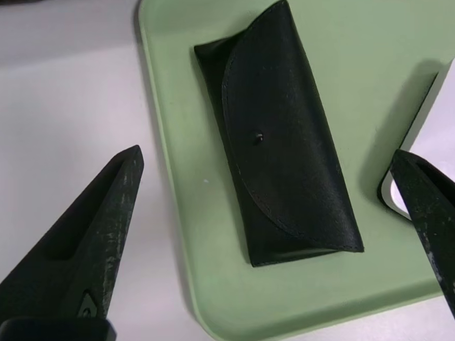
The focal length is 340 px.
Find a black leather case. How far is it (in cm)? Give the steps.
Pixel: (299, 221)
Edges: (242, 31), (308, 257)
Apparent span = sqrt((308 - 242)^2 + (257 - 31)^2) = 235 px
Real span: about 15.3 cm
Depth = focal length * real span / apparent span = 340 * 15.3 / 235 = 22.1 cm
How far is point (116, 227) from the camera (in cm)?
9.4
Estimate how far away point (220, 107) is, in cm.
23.1
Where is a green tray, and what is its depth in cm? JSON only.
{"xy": [384, 29], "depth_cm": 26.7}
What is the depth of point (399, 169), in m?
0.116
